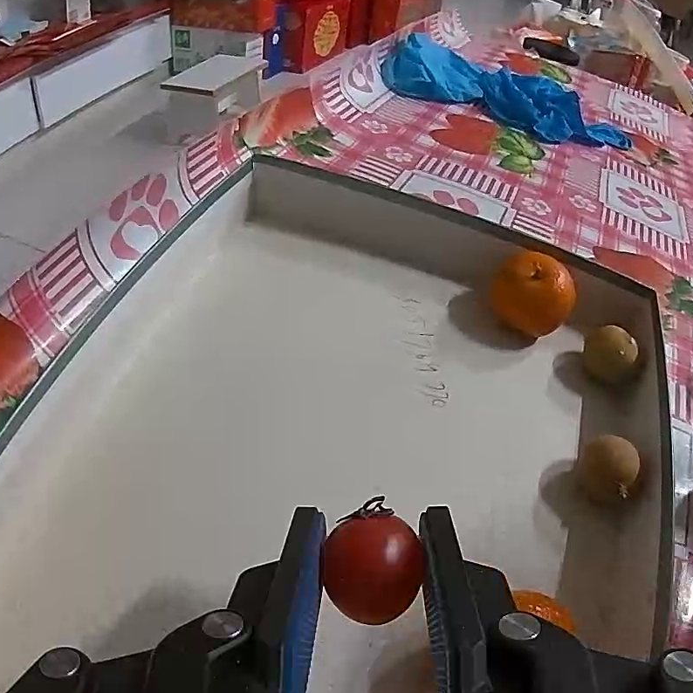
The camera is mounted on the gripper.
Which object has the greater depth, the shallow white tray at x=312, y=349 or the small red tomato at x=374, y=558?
The shallow white tray.

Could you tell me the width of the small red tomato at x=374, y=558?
23 mm.

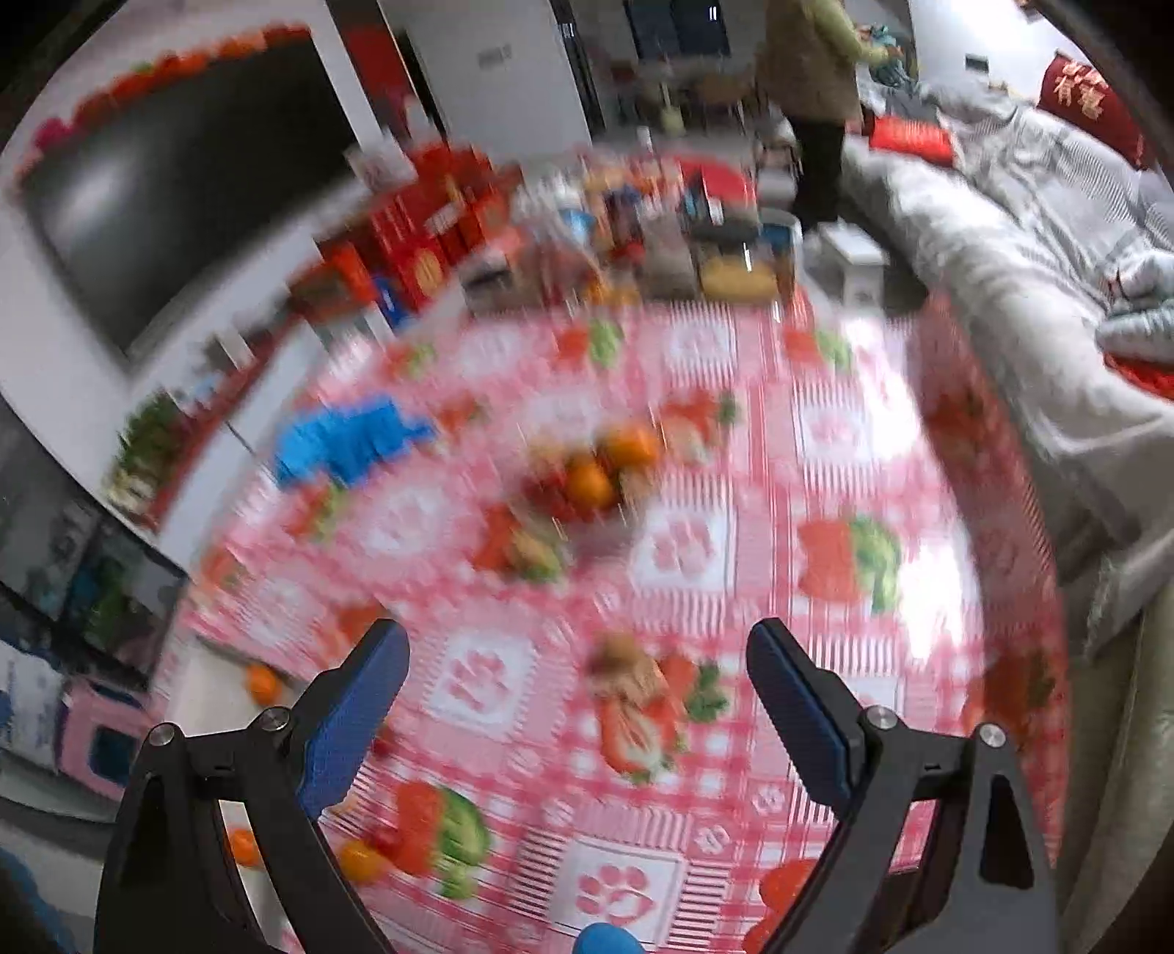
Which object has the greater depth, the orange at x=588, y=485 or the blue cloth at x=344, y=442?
The blue cloth.

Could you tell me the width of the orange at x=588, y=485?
35 mm.

